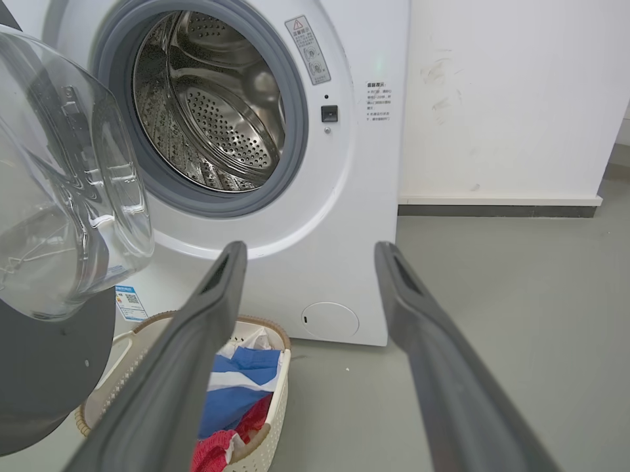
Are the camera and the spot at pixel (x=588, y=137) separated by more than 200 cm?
Nope.
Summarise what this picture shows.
A gripper's two grey fingers point toward a white front-loading washing machine, with a basket of blue, white and red laundry on the grey floor in front of it.
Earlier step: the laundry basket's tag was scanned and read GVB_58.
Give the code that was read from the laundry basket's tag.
The tag read GVB_58.
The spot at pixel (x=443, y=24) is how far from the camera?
84.5 cm from the camera.
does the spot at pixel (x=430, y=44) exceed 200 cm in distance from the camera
Nope.
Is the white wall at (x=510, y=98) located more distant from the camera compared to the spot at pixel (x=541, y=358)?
Yep.
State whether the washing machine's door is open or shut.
The door is open.
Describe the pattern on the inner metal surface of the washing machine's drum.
The metal is dotted with many small round holes.
